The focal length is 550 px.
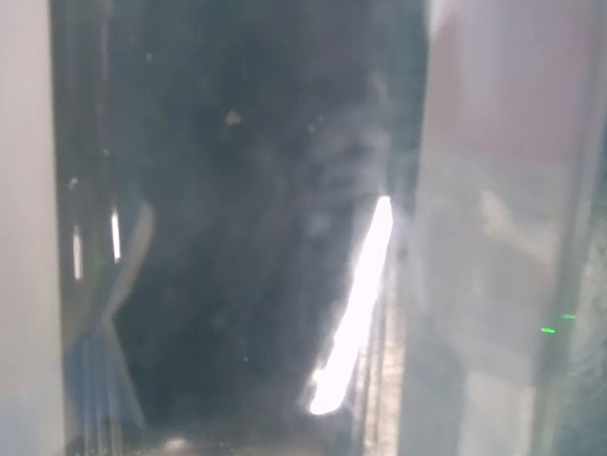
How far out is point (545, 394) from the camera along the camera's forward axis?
4.70 inches

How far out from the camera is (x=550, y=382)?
0.12 metres

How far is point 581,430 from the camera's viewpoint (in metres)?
0.12

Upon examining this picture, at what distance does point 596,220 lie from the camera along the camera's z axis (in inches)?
4.43
